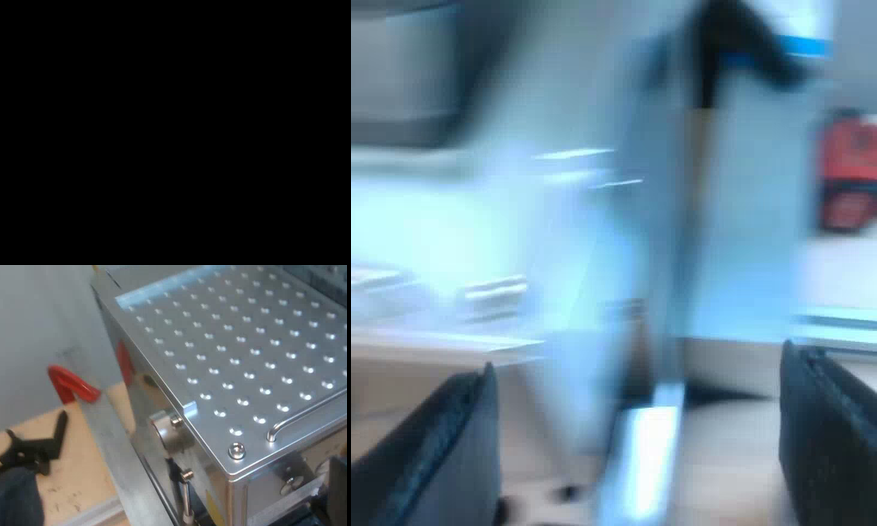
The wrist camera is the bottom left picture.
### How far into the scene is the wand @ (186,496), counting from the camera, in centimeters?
41.9 cm

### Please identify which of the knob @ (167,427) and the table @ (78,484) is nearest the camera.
the knob

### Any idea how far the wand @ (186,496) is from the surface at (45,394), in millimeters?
577 mm

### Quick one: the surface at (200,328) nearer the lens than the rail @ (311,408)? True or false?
false

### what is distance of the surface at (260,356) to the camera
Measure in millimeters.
260 mm

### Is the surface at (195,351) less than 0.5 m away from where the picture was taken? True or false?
true

